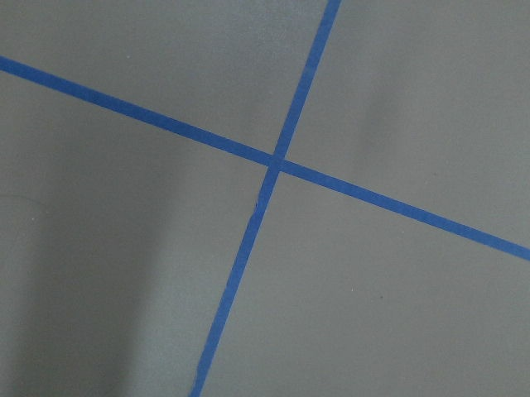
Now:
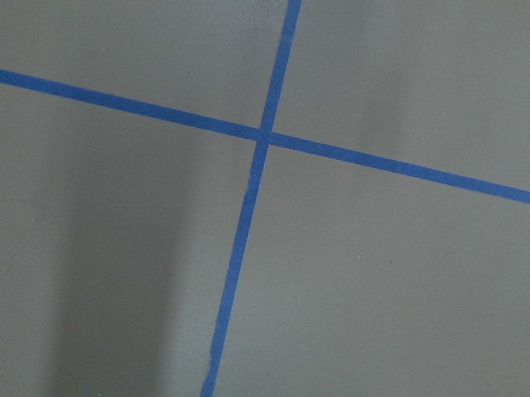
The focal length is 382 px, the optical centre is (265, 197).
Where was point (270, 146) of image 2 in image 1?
[281, 173]
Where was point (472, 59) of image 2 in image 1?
[480, 113]
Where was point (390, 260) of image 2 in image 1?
[381, 296]
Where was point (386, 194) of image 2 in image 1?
[385, 232]
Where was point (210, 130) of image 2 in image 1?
[224, 150]
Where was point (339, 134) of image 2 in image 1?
[348, 169]
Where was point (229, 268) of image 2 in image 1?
[226, 288]
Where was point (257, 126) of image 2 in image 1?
[271, 152]
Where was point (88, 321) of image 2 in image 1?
[77, 327]
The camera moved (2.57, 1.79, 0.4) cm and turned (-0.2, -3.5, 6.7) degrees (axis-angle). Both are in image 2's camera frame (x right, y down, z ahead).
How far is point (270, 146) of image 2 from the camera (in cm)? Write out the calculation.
Same point in image 1: (281, 173)
Lens distortion: small
With the camera's turn undone = (281, 173) rotated by (0.2, 3.5, -6.7) degrees = (301, 168)
Shift in x = 301 - 270 = 31 px
Pixels from centre = 301 - 265 = 36 px
Depth = (focal length * move right - pixels from centre * move ahead) / shift = (382 * 2.57 - 36 * 0.4) / 31 = (981.74 - 14.4) / 31 = 967.34 / 31 = 31.2 cm
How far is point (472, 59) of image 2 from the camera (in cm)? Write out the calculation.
Same point in image 1: (480, 113)
Lens distortion: small
With the camera's turn undone = (480, 113) rotated by (0.2, 3.5, -6.7) degrees = (500, 82)
Shift in x = 500 - 472 = 28 px
Pixels from centre = 500 - 265 = 235 px
Depth = (focal length * move right - pixels from centre * move ahead) / shift = (382 * 2.57 - 235 * 0.4) / 28 = (981.74 - 94) / 28 = 887.74 / 28 = 31.7 cm
